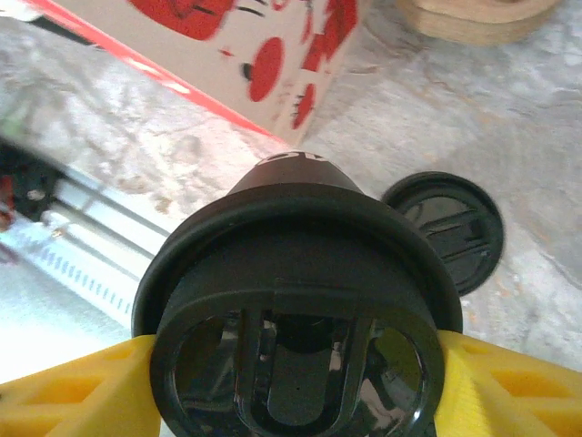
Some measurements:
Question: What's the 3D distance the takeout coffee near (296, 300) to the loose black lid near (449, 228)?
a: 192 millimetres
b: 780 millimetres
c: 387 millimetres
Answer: a

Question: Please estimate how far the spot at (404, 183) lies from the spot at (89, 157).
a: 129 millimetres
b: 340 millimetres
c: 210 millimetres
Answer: b

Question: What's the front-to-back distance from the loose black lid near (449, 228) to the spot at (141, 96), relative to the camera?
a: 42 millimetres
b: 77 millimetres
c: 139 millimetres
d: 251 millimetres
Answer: c

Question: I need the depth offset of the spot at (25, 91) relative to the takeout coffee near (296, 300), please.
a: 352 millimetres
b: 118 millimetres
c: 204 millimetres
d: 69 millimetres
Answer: a

